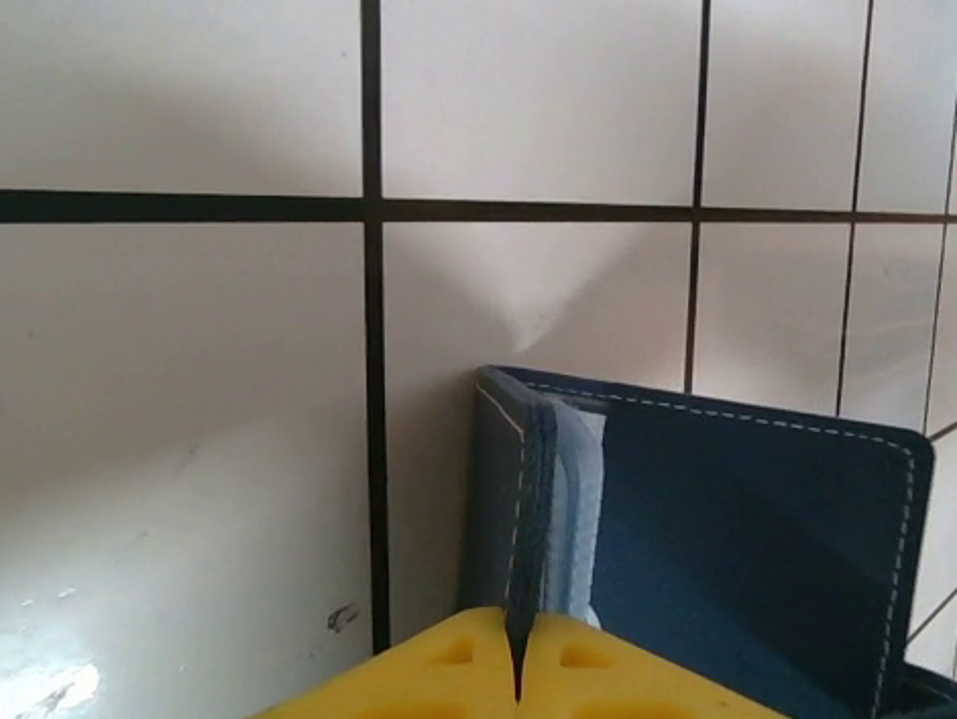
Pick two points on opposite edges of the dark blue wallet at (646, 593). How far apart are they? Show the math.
Real span ≈ 7.7 cm
Endpoints: (464, 565), (906, 635)
Span in the image = √((906 − 464)² + (635 − 565)²) = 448 px
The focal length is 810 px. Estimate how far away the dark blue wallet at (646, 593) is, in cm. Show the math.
Depth = focal length × real span / span in the image = 810 × 7.7 / 448 = 13.9 cm
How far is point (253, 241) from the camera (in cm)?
11.9
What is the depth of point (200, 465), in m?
0.12
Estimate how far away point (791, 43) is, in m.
0.23
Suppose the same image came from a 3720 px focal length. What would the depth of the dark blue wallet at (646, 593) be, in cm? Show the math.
Depth = focal length × real span / span in the image = 3720 × 7.7 / 448 = 63.9 cm
